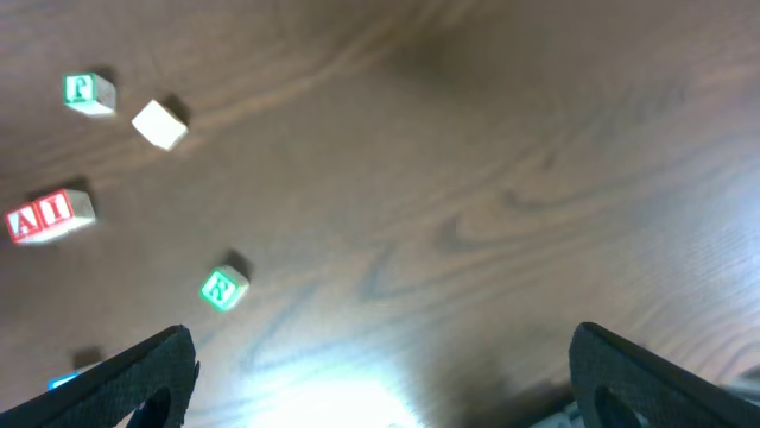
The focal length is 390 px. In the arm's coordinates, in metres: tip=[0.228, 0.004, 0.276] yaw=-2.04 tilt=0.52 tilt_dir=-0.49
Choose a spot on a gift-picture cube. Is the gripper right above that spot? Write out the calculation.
Gift-picture cube: pixel (222, 290)
Where the gripper would land: (375, 274)
Offset right in the image ≈ -0.140 m
Offset up in the image ≈ -0.014 m
Image right, in the arm's axes = (cos(yaw), sin(yaw)) = (cos(-2.04), sin(-2.04)) = (-0.452, -0.892)
Image up, in the arm's axes = (-sin(yaw), cos(yaw)) = (0.892, -0.452)
Move = offset right × image right + offset up × image up = -0.140 × (-0.452, -0.892) + (-0.014) × (0.892, -0.452) = (0.051, 0.131) m
Target = tip + move = (0.228, 0.004) + (0.051, 0.131) = (0.279, 0.135) m
Length of the move = √(0.051² + 0.131²) = 0.141 m
Lined up (within 0.02 m)? 0.141 ≥ 0.02, so no
